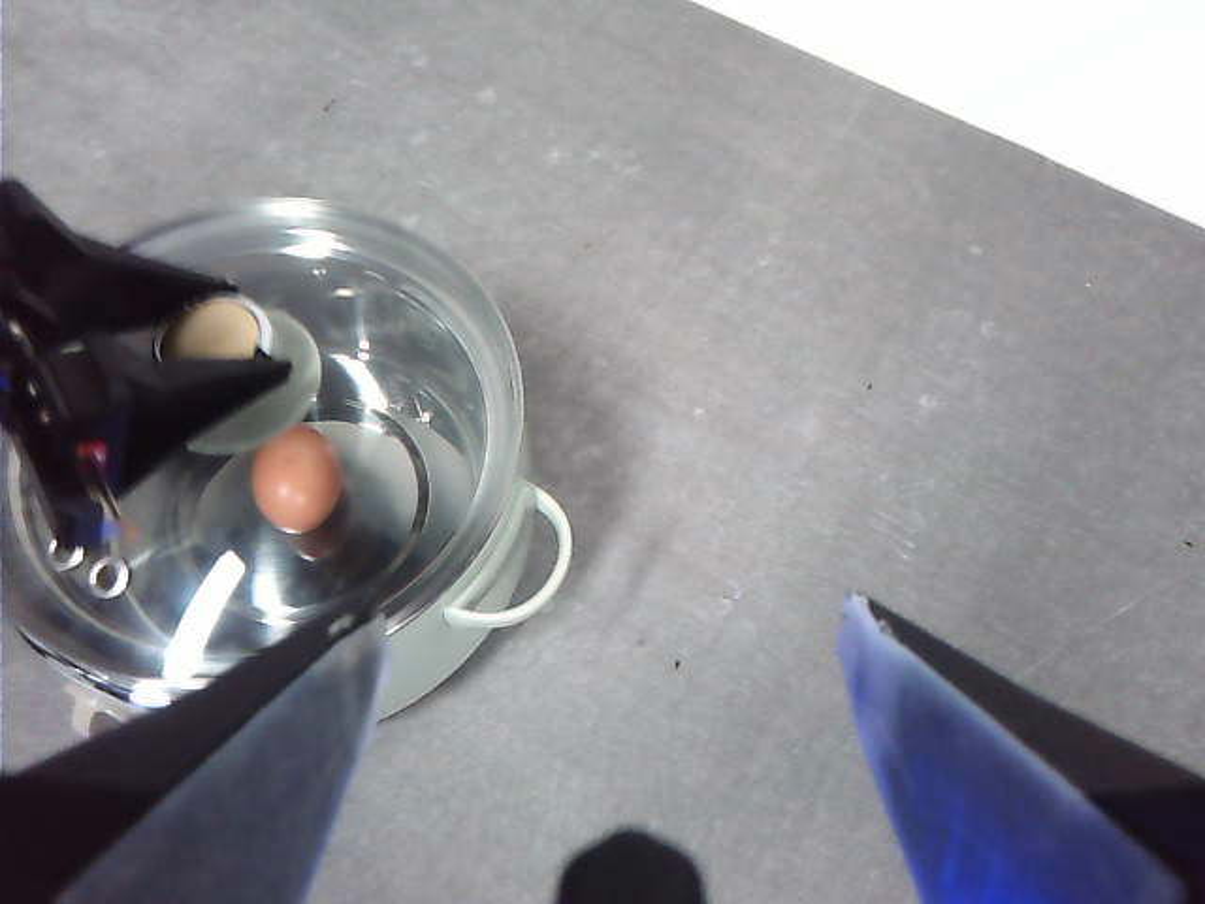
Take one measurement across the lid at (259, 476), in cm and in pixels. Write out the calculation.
Actual span ~ 24.4 cm
Edge pixels: (125, 698), (407, 232)
Apparent span = sqrt((407 - 125)**2 + (698 - 232)**2) = 545 px
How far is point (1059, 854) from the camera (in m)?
0.080
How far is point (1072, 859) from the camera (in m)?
0.078
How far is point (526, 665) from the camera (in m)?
0.476
